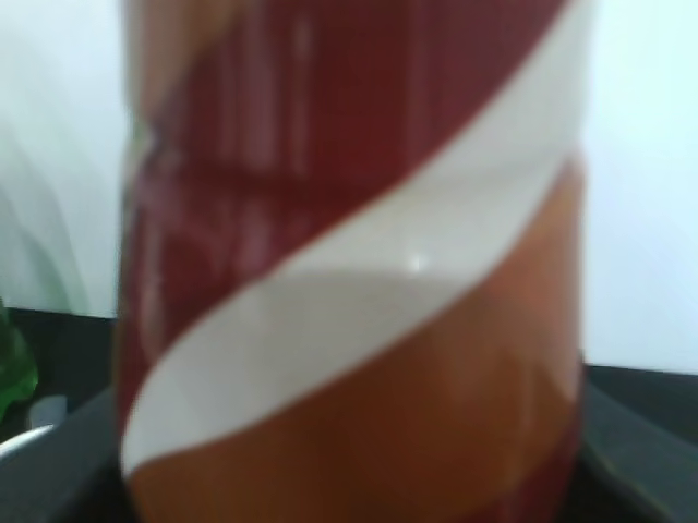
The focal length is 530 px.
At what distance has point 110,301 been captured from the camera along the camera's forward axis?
1.169ft

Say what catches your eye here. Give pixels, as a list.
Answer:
- coffee bottle (349, 271)

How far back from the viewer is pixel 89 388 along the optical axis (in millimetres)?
288

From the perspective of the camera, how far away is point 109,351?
1.012 feet
